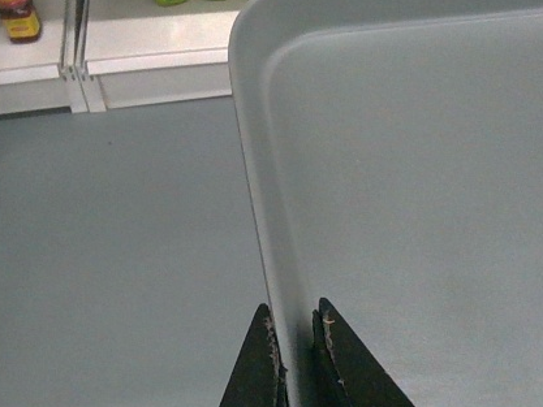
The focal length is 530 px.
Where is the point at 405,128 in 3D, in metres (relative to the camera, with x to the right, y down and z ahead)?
(0.034, -0.019, 0.136)

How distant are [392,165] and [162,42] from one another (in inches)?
44.90

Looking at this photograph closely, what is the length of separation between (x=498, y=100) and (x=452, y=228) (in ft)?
0.14

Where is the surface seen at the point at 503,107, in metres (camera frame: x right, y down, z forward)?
(0.061, -0.025, 0.141)

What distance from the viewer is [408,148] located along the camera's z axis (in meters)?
0.13

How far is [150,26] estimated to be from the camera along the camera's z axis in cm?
121.2

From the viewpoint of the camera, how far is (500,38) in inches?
6.10

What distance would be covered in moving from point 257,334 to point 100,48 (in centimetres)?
119.8

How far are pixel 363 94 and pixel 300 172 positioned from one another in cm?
3.2

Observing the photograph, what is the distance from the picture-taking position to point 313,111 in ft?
0.45

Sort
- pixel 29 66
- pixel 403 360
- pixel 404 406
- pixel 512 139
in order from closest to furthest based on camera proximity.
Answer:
pixel 404 406, pixel 403 360, pixel 512 139, pixel 29 66

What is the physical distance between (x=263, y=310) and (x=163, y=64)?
1148 mm

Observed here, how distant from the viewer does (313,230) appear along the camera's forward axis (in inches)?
4.65

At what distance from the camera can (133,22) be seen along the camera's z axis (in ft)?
4.00

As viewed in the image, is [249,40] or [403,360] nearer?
[403,360]

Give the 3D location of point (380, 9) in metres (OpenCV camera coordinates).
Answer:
(0.031, -0.055, 0.151)

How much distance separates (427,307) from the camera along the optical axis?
109mm

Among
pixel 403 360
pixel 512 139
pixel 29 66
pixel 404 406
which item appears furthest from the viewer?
pixel 29 66

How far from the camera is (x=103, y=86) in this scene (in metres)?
1.22

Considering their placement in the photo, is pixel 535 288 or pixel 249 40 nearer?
pixel 535 288

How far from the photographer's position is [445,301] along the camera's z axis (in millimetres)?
110

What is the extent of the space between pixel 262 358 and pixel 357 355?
0.01m

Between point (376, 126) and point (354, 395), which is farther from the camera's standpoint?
point (376, 126)
